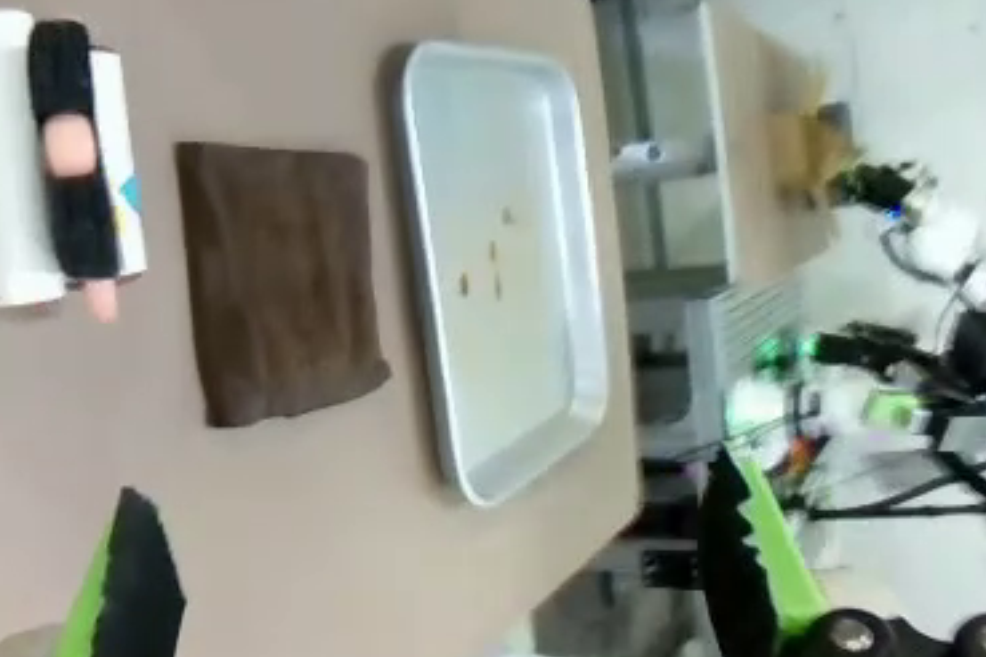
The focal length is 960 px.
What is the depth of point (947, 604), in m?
3.15
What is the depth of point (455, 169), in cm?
77.7
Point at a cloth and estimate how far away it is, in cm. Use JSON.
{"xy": [284, 281], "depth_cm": 57.9}
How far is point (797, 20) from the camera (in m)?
3.61
